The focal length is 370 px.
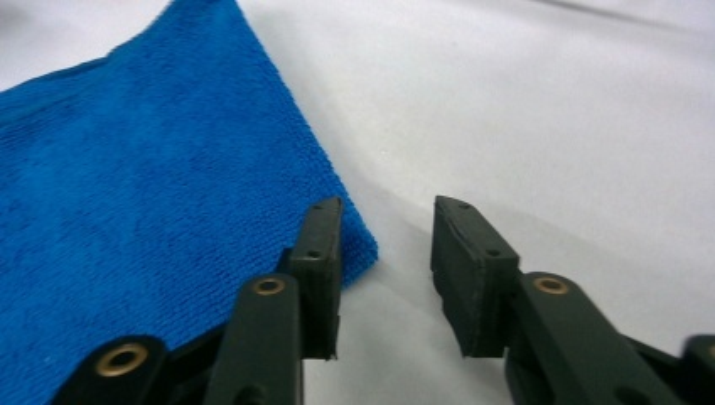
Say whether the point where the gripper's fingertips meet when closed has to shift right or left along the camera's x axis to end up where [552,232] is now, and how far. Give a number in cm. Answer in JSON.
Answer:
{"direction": "right", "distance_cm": 5.3}

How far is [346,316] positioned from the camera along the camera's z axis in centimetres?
11.6

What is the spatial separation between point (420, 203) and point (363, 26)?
97mm

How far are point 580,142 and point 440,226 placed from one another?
0.071 meters

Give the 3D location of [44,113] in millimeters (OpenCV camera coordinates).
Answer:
(-154, -44, 180)

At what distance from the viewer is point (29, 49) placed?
224mm

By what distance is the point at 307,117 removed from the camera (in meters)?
0.155

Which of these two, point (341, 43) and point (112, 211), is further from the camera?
point (341, 43)

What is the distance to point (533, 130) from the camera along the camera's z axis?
131 mm

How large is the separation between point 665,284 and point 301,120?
0.125 m

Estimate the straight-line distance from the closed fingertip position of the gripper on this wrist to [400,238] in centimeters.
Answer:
1.3

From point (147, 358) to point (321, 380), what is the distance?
0.216ft

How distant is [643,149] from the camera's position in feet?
0.394

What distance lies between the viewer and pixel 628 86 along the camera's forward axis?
0.131 metres

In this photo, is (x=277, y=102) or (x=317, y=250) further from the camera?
(x=277, y=102)

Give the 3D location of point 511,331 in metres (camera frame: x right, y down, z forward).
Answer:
(0.031, 0.025, 0.072)

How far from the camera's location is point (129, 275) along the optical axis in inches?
4.80

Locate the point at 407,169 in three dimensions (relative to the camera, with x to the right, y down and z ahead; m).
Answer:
(0.019, -0.012, 0.135)

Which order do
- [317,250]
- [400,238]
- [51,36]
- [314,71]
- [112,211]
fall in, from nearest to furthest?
[317,250] → [400,238] → [112,211] → [314,71] → [51,36]

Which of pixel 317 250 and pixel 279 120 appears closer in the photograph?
pixel 317 250

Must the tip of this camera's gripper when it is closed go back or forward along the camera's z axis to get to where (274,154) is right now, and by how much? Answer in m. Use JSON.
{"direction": "forward", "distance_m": 0.024}

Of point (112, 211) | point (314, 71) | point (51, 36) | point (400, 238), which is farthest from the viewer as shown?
point (51, 36)

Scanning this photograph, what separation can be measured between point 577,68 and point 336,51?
0.100m

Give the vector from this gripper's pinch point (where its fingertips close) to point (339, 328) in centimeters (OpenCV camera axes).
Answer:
(-1.4, 3.1, 0.2)

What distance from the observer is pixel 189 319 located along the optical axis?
10.5cm

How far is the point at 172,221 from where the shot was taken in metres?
0.133

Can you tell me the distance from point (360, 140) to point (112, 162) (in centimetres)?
11.1
